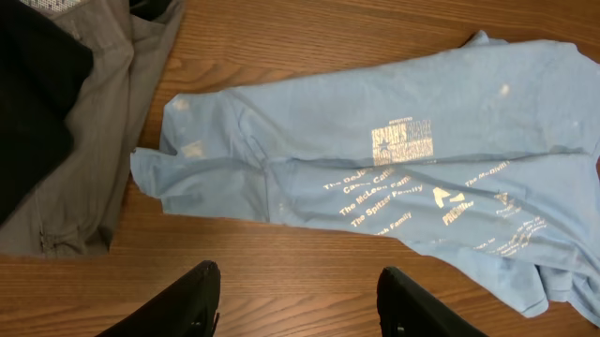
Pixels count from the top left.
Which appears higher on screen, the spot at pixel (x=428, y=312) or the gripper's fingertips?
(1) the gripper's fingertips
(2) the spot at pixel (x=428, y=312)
(1)
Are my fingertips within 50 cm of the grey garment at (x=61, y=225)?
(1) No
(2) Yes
(2)
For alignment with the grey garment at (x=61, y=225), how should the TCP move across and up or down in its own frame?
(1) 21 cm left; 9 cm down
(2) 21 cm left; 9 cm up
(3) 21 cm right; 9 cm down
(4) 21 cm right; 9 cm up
(1)
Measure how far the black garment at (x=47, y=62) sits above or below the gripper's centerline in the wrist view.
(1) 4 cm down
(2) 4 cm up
(2)
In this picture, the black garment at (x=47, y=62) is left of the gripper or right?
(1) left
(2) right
(1)
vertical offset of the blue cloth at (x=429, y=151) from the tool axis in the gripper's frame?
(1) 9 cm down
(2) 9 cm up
(1)
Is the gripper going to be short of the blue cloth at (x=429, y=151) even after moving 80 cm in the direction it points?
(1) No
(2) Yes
(1)
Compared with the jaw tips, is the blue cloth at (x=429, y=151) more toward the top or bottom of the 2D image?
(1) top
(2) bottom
(1)
